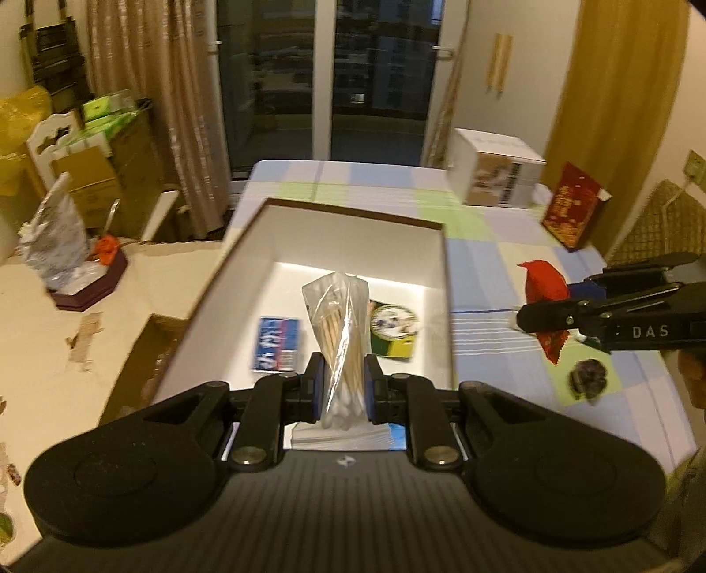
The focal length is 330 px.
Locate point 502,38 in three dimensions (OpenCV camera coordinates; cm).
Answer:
(54.8, -85.0, 81.6)

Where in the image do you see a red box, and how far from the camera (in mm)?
(572, 212), 564 mm

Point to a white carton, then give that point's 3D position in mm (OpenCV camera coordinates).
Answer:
(497,174), at (325, -229, 628)

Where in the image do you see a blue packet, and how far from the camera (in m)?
(277,343), 0.377 m

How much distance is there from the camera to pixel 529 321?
190 mm

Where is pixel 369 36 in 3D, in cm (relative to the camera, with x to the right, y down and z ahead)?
(13.1, -136.4, 145.9)

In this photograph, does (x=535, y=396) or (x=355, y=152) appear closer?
(x=535, y=396)

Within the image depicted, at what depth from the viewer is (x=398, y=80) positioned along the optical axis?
1689 millimetres

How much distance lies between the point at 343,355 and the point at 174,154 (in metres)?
1.589

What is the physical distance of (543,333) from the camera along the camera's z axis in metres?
0.188

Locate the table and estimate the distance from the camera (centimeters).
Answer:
[490, 260], 55.7 centimeters

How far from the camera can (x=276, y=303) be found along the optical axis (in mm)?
461

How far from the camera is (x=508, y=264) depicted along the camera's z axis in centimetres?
55.5

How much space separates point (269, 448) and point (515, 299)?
525mm

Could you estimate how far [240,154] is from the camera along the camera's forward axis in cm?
241.0

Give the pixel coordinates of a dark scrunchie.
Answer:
(587, 381)

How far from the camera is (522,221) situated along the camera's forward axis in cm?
66.4

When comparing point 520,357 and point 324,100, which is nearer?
point 520,357

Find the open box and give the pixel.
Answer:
[435, 282]

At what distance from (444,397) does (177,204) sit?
61.83 inches

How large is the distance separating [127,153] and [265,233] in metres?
0.885

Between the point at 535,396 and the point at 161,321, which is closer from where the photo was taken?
the point at 535,396

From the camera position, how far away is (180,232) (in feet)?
4.784
